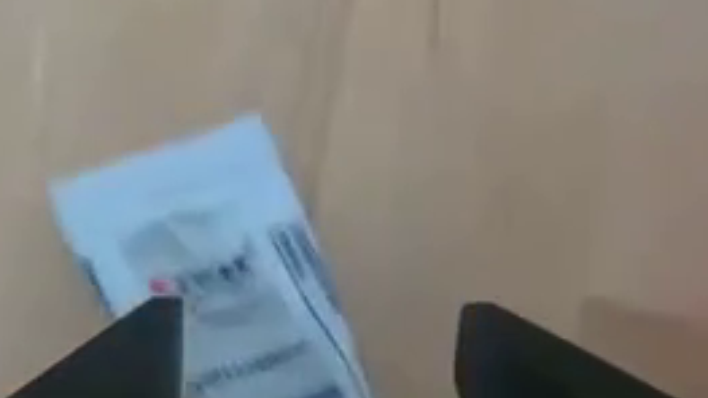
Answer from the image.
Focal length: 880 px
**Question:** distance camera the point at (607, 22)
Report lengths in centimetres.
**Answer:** Approximately 16.2cm.

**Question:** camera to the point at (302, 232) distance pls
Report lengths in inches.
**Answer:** Approximately 5.4in.

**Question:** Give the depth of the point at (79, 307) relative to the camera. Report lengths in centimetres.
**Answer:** Approximately 13.4cm.

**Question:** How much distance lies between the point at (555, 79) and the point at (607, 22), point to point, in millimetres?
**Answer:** Approximately 15mm.

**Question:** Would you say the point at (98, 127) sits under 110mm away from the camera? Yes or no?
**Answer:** No.

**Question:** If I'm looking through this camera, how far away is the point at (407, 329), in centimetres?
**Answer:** Approximately 14.1cm.

